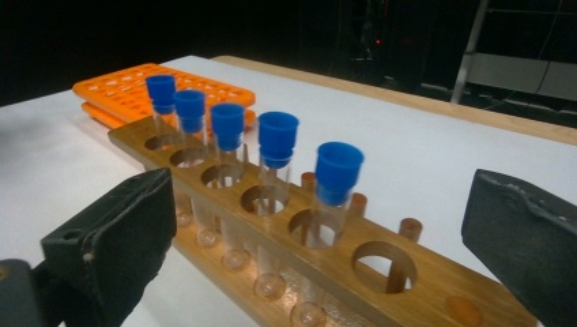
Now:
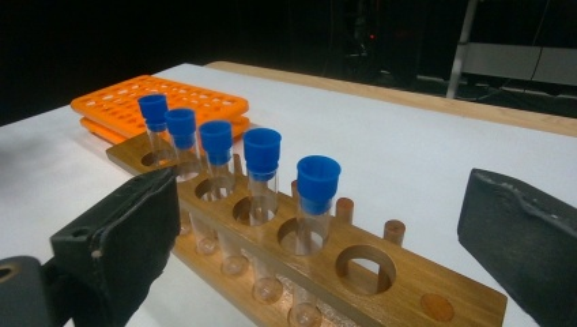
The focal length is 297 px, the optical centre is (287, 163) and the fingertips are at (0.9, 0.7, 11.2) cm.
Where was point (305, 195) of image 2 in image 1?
[324, 183]
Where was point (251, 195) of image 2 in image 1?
[261, 184]
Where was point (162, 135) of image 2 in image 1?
[169, 119]
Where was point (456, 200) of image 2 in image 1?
[462, 202]
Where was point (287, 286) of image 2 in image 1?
[290, 284]
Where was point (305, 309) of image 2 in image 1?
[309, 309]
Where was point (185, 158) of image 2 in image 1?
[191, 144]
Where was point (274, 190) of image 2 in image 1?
[285, 180]
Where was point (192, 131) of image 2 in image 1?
[201, 114]
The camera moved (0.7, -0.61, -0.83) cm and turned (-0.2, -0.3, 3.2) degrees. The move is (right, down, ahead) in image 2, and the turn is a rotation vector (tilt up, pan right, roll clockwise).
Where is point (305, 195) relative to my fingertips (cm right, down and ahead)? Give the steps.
Match in image 1: (324, 183)
Lens distortion: small
Without the rotation = (324, 183) rotated by (0.2, 0.3, -3.2) degrees = (327, 180)
Disparity in x = 327 - 305 = 22 px
Pixels from centre = 327 - 287 = 40 px
Depth = (focal length · move right - pixels from centre · move ahead) / disparity = (297 · 0.7 - 40 · (-0.83)) / 22 = (207.9 - (-33.2)) / 22 = 241.1 / 22 = 11.0 cm
Right of the camera = (x - centre x) · depth / focal length = (305 - 287) · 11.0 / 297 = 0.7 cm
Down from the camera = (y - centre y) · depth / focal length = (195 - 163) · 11.0 / 297 = 1.2 cm
Offset = (right, down, depth) - fingertips = (0.7, 1.2, 11.0) - (0.9, 0.7, 11.2) = (-0.2, 0.5, -0.2) cm
Is that point where the fingertips would close? yes
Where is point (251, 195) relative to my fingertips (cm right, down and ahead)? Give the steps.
Match in image 1: (261, 184)
Lens distortion: small
Without the rotation = (261, 184) rotated by (0.2, 0.3, -3.2) degrees = (264, 184)
Disparity in x = 264 - 251 = 13 px
Pixels from centre = 264 - 287 = -23 px
Depth = (focal length · move right - pixels from centre · move ahead) / disparity = (297 · 0.7 - (-23) · (-0.83)) / 13 = (207.9 - 19.09) / 13 = 188.81 / 13 = 14.5 cm
Right of the camera = (x - centre x) · depth / focal length = (251 - 287) · 14.5 / 297 = -1.8 cm
Down from the camera = (y - centre y) · depth / focal length = (195 - 163) · 14.5 / 297 = 1.6 cm
Offset = (right, down, depth) - fingertips = (-1.8, 1.6, 14.5) - (0.9, 0.7, 11.2) = (-2.7, 0.9, 3.3) cm
Is that point where the fingertips would close? no
